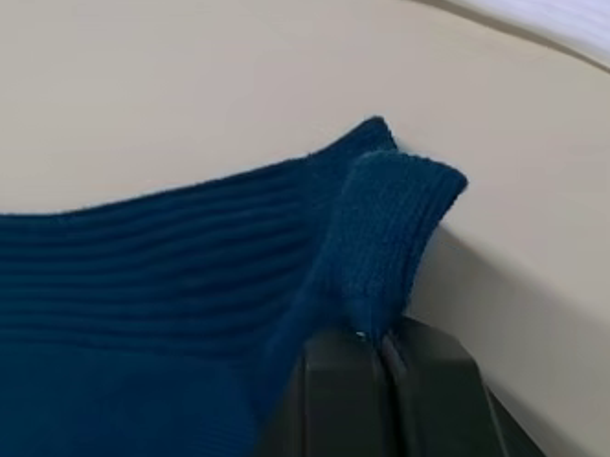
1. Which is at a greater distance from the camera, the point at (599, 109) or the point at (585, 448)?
the point at (599, 109)
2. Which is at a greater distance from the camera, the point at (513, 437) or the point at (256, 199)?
the point at (256, 199)
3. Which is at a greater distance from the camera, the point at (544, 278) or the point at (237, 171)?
the point at (237, 171)
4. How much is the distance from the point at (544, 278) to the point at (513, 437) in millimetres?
54 millimetres
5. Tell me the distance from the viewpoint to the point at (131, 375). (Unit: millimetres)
121 millimetres
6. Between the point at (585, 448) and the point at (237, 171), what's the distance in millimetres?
81 millimetres
